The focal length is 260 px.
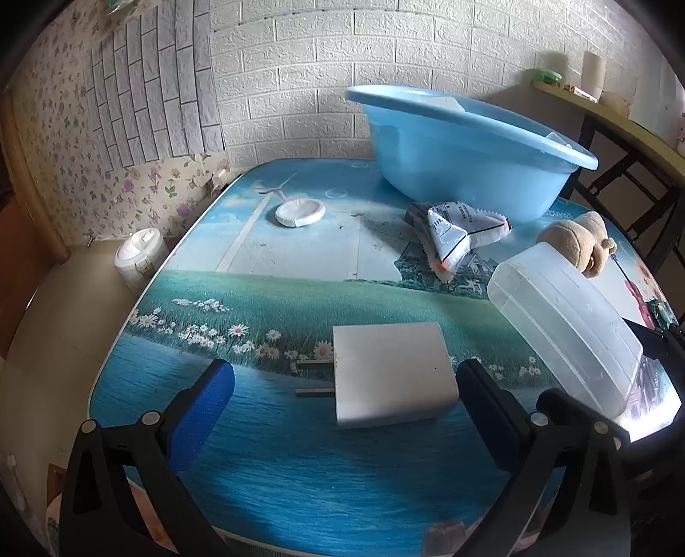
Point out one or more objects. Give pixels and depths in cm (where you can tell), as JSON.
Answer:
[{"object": "shelf", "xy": [618, 120]}, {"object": "white snack packet", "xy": [454, 229], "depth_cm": 16.0}, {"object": "white lid", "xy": [299, 212], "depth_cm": 19.3}, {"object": "table", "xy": [278, 462], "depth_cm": 8.4}, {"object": "white pot", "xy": [139, 255], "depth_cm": 69.1}, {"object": "white plug charger", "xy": [389, 373], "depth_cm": 8.6}]

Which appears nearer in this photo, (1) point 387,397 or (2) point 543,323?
(1) point 387,397

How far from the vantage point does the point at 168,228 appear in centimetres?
90.6

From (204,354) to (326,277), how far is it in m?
0.081

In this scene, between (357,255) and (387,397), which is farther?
(357,255)

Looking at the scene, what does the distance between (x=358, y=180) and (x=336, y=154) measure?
19.44 inches

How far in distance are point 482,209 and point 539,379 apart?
12.6 centimetres

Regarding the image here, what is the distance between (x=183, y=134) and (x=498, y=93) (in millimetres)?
925

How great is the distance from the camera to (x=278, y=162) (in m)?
0.294

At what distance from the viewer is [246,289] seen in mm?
149

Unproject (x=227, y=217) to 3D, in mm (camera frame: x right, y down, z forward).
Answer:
(-101, -59, 206)

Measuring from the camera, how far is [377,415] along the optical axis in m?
0.079

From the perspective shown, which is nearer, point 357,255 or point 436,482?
point 436,482

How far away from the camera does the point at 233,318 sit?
134 millimetres

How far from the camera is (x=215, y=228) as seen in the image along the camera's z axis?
0.196 metres

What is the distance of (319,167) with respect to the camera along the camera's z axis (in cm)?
27.6

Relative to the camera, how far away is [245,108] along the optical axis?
0.566 m

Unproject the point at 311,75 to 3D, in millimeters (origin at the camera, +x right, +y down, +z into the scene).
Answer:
(-81, -528, 498)
